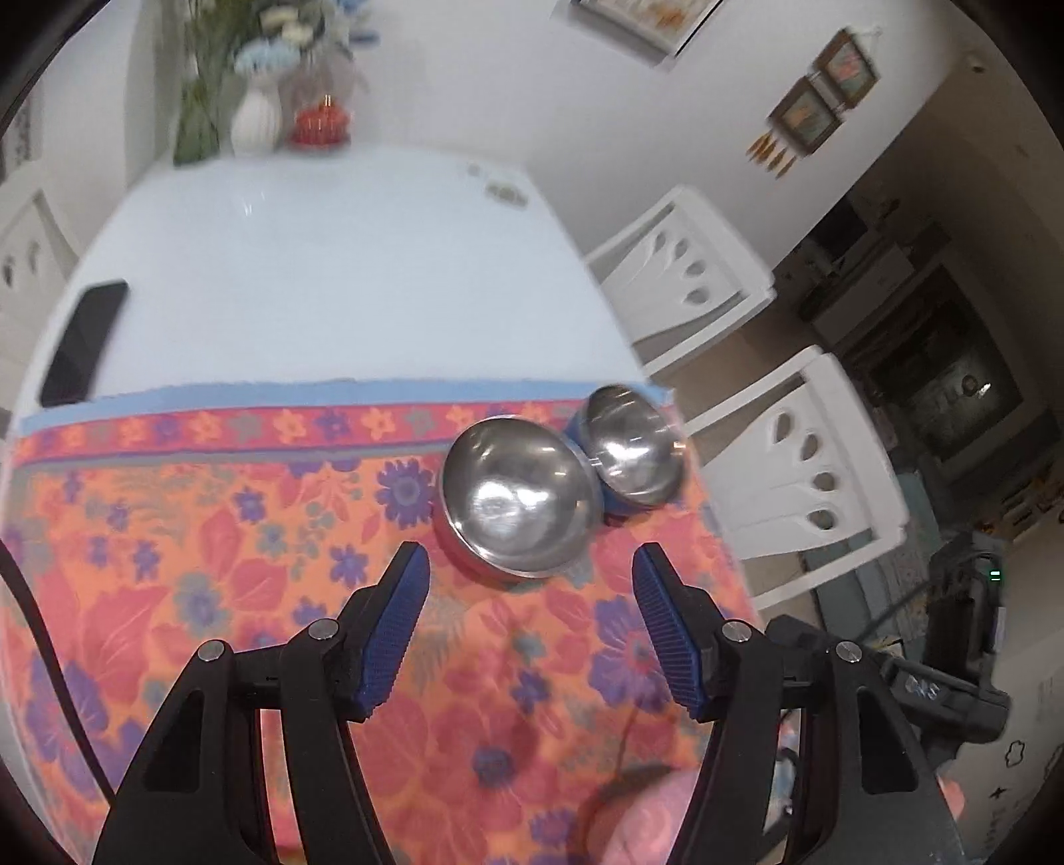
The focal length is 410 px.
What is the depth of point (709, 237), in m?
0.680
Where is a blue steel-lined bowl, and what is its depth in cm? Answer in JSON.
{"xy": [632, 453], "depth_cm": 38.9}
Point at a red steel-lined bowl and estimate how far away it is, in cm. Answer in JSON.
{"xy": [515, 502], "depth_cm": 31.6}
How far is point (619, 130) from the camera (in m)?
0.713
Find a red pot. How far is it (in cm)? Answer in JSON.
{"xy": [322, 123], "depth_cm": 46.0}
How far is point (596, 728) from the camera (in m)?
0.267
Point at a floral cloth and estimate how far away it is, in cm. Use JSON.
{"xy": [199, 566], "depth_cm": 20.6}
